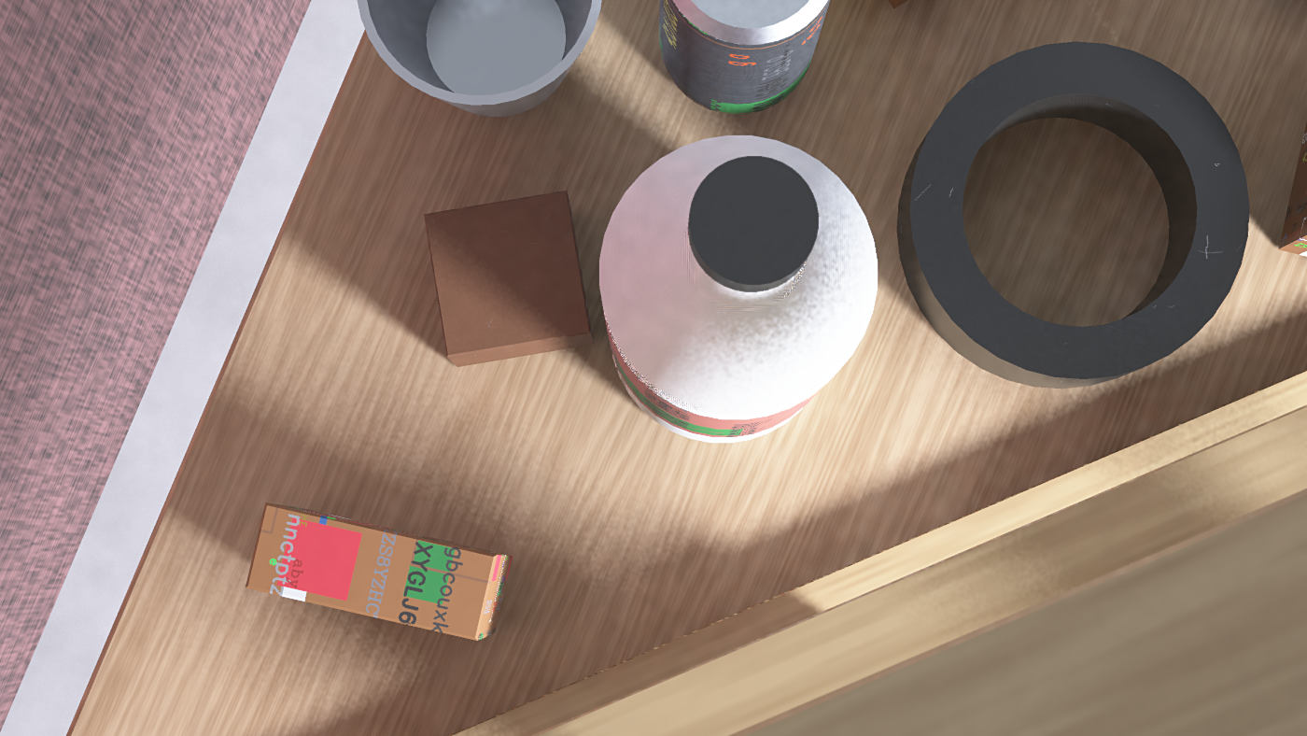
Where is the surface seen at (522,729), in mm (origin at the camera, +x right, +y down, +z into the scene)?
(-44, 120, 905)

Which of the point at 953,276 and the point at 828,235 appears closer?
the point at 828,235

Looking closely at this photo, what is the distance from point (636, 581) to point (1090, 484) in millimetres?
156

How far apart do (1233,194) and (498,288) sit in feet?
0.786

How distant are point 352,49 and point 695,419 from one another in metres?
1.110

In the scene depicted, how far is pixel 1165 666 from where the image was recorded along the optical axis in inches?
14.62

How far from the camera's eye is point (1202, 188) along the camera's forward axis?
2.896ft

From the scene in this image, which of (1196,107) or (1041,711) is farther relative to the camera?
(1196,107)

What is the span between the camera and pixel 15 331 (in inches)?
57.49

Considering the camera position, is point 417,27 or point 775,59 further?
point 417,27

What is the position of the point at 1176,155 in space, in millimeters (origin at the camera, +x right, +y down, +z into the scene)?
(171, -69, 891)

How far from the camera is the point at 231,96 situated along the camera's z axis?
1748mm

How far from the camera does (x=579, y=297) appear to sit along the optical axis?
34.69 inches

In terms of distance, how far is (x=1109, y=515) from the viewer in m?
0.642

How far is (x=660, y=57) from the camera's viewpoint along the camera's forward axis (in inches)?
36.78

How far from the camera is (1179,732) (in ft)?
1.216

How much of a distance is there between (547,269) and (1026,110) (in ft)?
0.548
